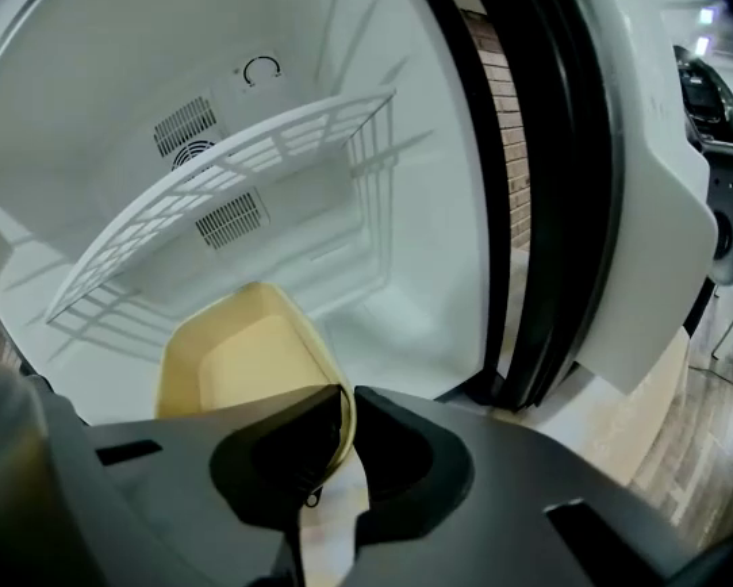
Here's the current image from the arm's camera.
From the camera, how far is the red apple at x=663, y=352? I can't see the red apple here.
Where in the image do you see the open white fridge, and how far from the camera (in centimetres)? x=360, y=259, 31.3 cm
